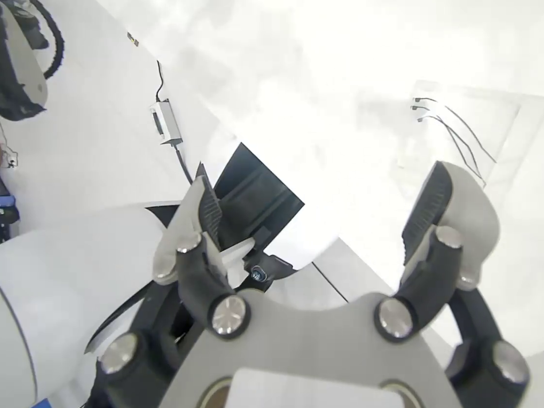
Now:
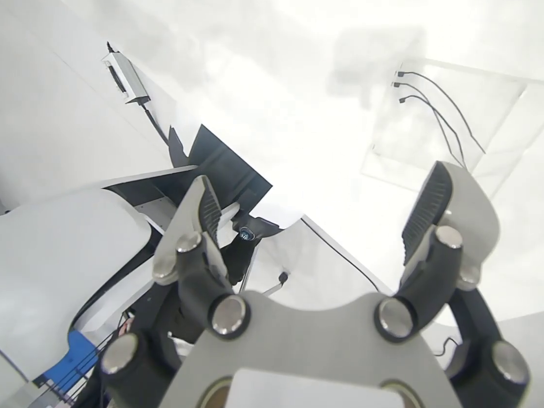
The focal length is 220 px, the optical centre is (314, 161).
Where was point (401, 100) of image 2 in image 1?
[418, 120]
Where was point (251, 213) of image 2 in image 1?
[265, 250]
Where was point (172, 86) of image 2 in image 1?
[225, 115]
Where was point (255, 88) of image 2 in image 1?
[295, 114]
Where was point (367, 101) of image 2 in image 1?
[390, 122]
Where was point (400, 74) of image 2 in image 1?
[416, 100]
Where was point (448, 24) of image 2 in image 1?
[452, 62]
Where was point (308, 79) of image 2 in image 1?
[341, 106]
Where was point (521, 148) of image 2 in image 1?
[528, 157]
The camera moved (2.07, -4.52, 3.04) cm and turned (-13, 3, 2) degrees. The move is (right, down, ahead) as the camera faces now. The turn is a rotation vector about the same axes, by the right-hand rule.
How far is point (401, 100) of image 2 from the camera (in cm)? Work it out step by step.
Match in image 1: (418, 120)
Lens distortion: small
Corrected for the turn = (418, 120) rotated by (13, -3, -2) degrees = (409, 63)
Parallax in y = 63 - 100 = -37 px
Pixels from centre = 63 - 161 = -98 px
Depth = (focal length * move down - pixels from centre * move ahead) / parallax = (220 * (-4.52) - (-98) * 3.04) / (-37) = (-994.4 - (-297.92)) / (-37) = -696.48 / (-37) = 18.8 cm
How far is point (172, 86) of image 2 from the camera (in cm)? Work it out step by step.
Match in image 1: (225, 115)
Lens distortion: small
Corrected for the turn = (225, 115) rotated by (13, -3, -2) degrees = (201, 61)
Parallax in x = 201 - 172 = 29 px
Pixels from centre = 201 - 314 = -113 px
Depth = (focal length * move right - pixels from centre * move ahead) / parallax = (220 * 2.07 - (-113) * 3.04) / 29 = (455.4 - (-343.52)) / 29 = 798.92 / 29 = 27.5 cm
